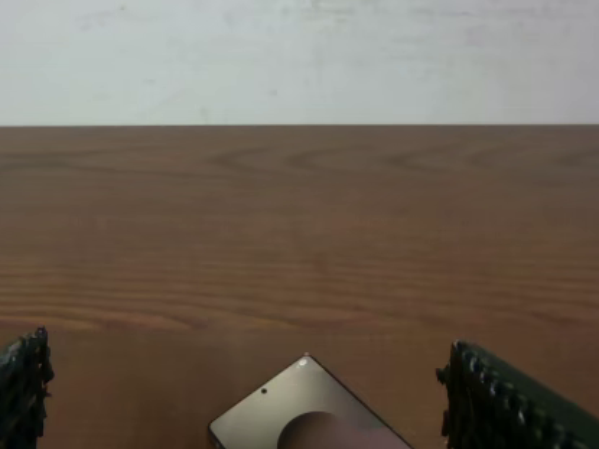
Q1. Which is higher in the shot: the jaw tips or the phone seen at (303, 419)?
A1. the jaw tips

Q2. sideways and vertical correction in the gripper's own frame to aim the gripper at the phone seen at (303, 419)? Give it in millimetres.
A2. 26 mm to the right; 146 mm down

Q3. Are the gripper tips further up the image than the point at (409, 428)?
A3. yes

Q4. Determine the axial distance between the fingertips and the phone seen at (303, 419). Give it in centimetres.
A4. 10.5 cm

